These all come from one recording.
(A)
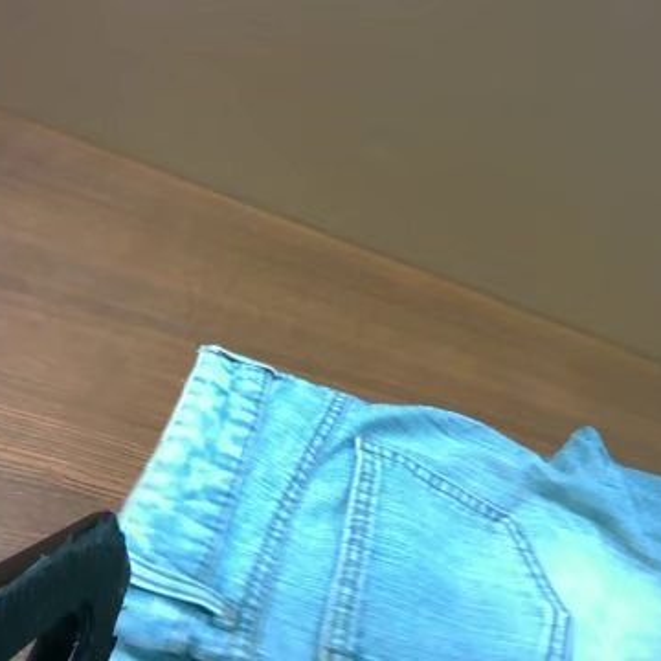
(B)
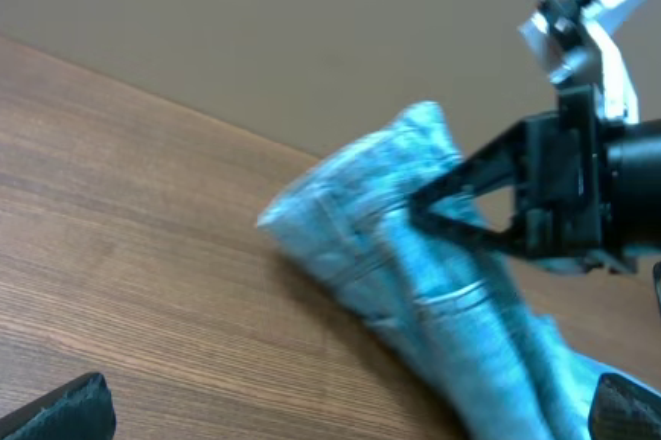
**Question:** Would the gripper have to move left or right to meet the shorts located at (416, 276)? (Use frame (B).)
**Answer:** right

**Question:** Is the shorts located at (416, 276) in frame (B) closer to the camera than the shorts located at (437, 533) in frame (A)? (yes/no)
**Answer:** yes

